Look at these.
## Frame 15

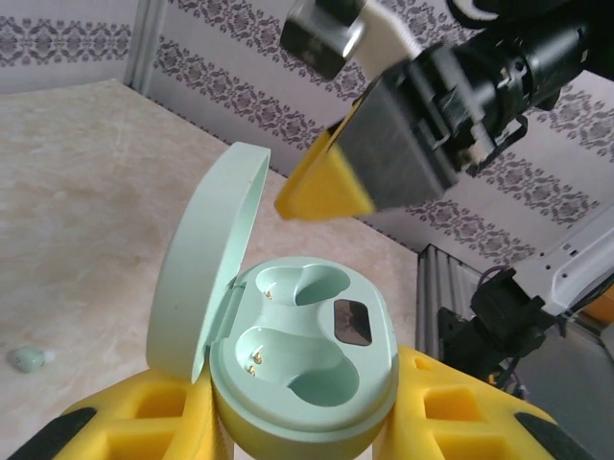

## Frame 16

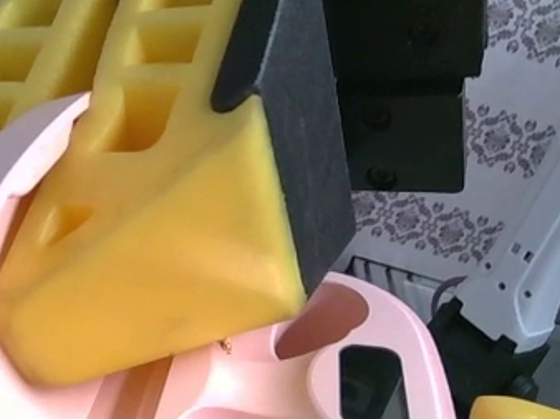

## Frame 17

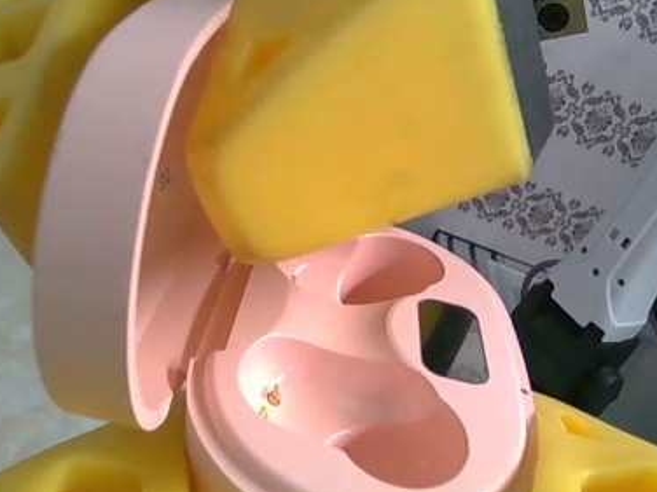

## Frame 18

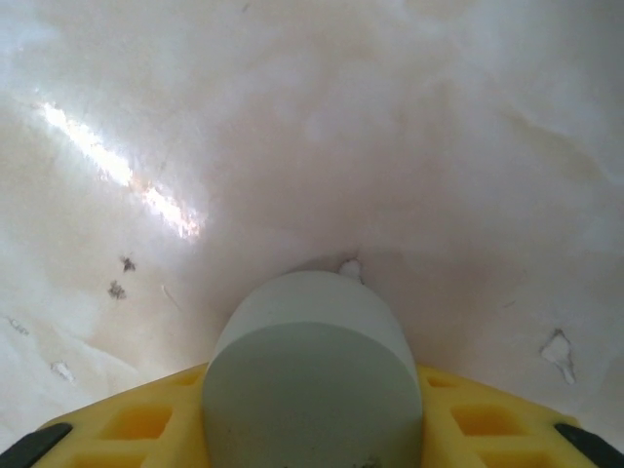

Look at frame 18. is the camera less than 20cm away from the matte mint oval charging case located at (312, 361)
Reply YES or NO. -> YES
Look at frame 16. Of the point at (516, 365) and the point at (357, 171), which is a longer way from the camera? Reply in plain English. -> Farther: the point at (516, 365)
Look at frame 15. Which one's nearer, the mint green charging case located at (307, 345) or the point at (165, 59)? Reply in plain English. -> It looks like the mint green charging case located at (307, 345) is nearer.
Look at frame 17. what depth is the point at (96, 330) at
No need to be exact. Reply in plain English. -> Depth: 6cm.
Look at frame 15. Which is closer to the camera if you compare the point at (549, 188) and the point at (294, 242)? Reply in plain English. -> The point at (294, 242), I think.
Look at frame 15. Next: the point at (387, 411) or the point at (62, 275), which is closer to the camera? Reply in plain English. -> Looks like the point at (387, 411).
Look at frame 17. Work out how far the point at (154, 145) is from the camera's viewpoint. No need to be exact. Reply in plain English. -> 6cm, roughly.
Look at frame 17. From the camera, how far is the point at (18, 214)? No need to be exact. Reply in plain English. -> The depth is 8cm.
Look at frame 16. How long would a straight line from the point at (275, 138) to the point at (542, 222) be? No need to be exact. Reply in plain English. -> Best guess: 41cm.
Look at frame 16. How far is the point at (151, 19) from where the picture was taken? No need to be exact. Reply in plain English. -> Around 9cm.
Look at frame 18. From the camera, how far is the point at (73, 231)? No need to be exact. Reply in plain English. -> 9cm or so.
